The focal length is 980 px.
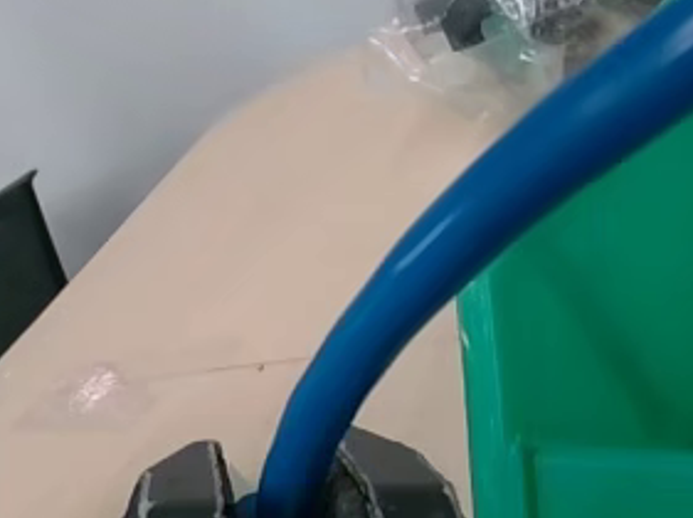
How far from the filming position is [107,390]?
0.573 metres

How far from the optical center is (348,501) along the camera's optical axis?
0.258 feet

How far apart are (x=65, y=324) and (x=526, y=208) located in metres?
0.718

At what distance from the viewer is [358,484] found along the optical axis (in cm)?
7.9

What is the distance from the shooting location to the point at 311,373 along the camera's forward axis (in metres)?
0.077

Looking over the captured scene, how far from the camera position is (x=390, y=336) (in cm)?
7.2

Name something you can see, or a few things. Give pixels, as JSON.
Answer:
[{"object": "blue cable", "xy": [558, 141]}]

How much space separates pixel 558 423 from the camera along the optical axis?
0.729 ft

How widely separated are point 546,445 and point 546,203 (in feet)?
0.527

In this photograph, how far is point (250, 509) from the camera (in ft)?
0.274

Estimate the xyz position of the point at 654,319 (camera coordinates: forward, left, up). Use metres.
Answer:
(0.245, -0.072, -0.015)

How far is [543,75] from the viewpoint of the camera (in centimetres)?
45.5

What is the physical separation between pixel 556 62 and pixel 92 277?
1.569 ft

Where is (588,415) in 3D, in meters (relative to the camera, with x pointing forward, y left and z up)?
(0.228, -0.053, -0.036)
